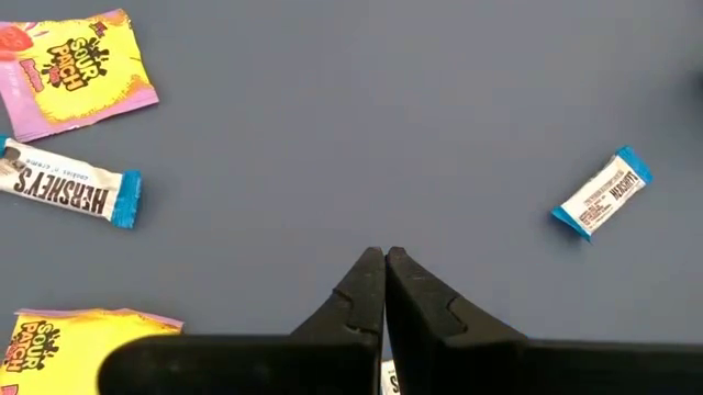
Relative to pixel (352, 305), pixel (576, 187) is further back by 19.7 centimetres.
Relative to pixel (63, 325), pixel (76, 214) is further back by 2.8 centimetres.
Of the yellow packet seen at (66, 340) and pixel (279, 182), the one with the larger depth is pixel (279, 182).
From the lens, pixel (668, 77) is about 31.9 centimetres away.
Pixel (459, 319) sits 6.3 centimetres from the camera.
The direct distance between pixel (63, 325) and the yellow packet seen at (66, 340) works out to 0.8 centimetres.
